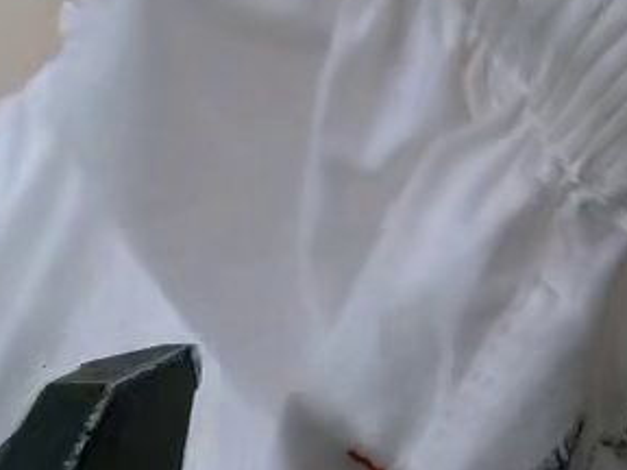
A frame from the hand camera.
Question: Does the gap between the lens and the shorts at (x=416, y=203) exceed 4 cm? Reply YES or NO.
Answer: YES

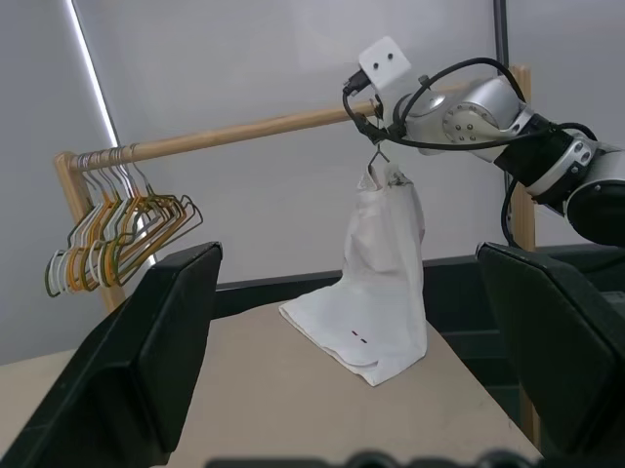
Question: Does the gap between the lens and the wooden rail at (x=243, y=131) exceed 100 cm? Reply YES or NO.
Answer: NO

